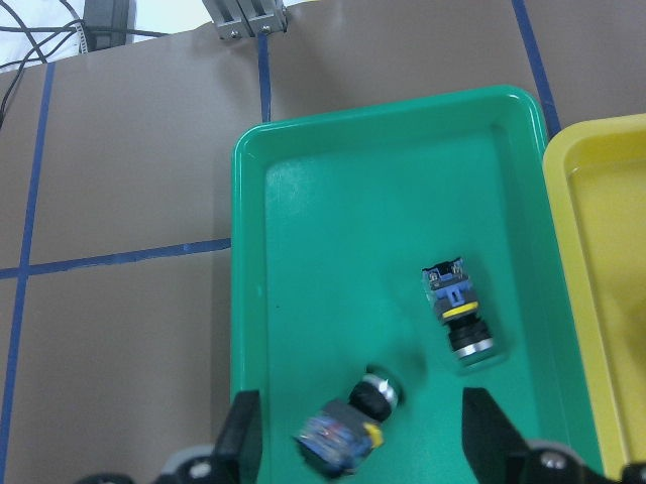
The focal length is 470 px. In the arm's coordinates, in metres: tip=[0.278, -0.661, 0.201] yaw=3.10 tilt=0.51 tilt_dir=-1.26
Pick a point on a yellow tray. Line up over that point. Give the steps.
Yellow tray: at (596, 161)
Spot straight below the gripper: (395, 414)
Gap right in the picture ≈ 0.169 m
Gap up in the picture ≈ 0.180 m
Picture right, in the arm's axes = (cos(yaw), sin(yaw)) = (cos(3.10), sin(3.10)) = (-0.999, 0.042)
Picture up, in the arm's axes = (-sin(yaw), cos(yaw)) = (-0.042, -0.999)
Move = gap right × picture right + gap up × picture up = 0.169 × (-0.999, 0.042) + 0.180 × (-0.042, -0.999) = (-0.176, -0.173) m
New position = tip + move = (0.278, -0.661) + (-0.176, -0.173) = (0.102, -0.834) m
Distance to move = √((-0.176)² + (-0.173)²) = 0.247 m
Lined up already (within 0.02 m)? 0.247 ≥ 0.02, so no
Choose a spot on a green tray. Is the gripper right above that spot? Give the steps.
Green tray: at (355, 199)
Spot straight below the gripper: (395, 414)
Gap right in the picture ≈ -0.020 m
Gap up in the picture ≈ 0.171 m
Picture right, in the arm's axes = (cos(yaw), sin(yaw)) = (cos(3.10), sin(3.10)) = (-0.999, 0.042)
Picture up, in the arm's axes = (-sin(yaw), cos(yaw)) = (-0.042, -0.999)
Move = gap right × picture right + gap up × picture up = -0.020 × (-0.999, 0.042) + 0.171 × (-0.042, -0.999) = (0.013, -0.172) m
New position = tip + move = (0.278, -0.661) + (0.013, -0.172) = (0.291, -0.833) m
Distance to move = √(0.013² + (-0.172)²) = 0.172 m
Lined up (within 0.02 m)? 0.172 ≥ 0.02, so no
